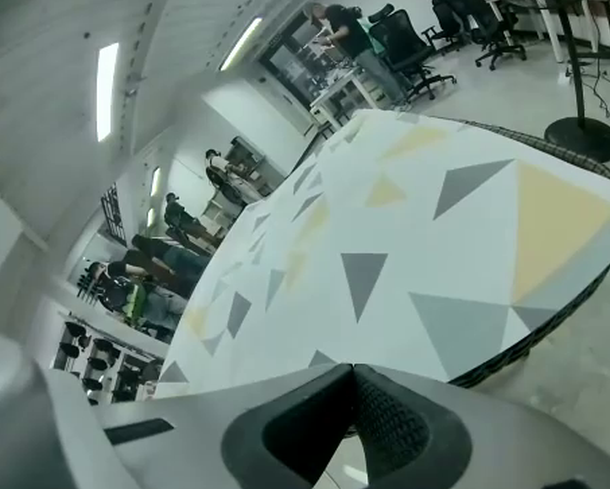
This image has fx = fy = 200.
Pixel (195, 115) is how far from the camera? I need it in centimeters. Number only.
376.3
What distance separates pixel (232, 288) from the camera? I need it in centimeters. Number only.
40.6
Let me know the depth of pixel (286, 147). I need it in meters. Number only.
4.497
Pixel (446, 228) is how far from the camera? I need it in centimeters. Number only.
12.1
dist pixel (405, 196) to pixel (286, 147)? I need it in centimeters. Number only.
485.1
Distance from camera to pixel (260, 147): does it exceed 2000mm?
Yes.
